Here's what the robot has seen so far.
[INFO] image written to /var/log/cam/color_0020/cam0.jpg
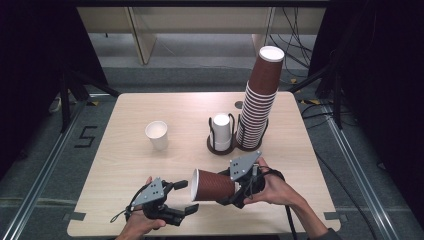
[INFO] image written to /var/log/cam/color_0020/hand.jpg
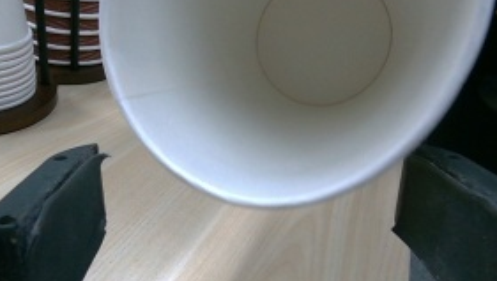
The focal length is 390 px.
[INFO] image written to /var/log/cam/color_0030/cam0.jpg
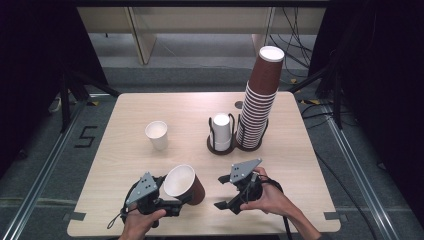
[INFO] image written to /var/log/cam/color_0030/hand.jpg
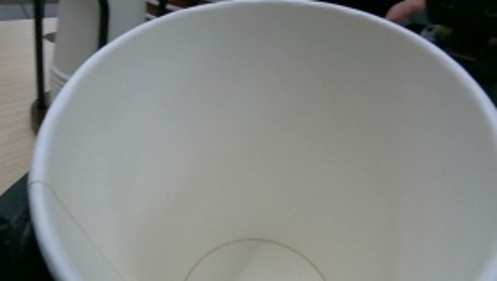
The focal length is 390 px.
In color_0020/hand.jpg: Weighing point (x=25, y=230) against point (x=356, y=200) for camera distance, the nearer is point (x=25, y=230).
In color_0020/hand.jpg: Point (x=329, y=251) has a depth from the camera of 0.228 m.
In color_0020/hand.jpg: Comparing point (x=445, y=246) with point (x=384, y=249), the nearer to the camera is point (x=445, y=246).
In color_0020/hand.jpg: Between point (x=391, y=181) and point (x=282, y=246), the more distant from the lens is point (x=391, y=181).
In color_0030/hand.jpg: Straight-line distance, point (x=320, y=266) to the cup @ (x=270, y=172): 0.041 m.
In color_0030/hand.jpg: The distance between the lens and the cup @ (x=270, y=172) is 0.138 m.
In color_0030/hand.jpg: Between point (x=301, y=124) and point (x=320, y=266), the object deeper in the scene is point (x=320, y=266).
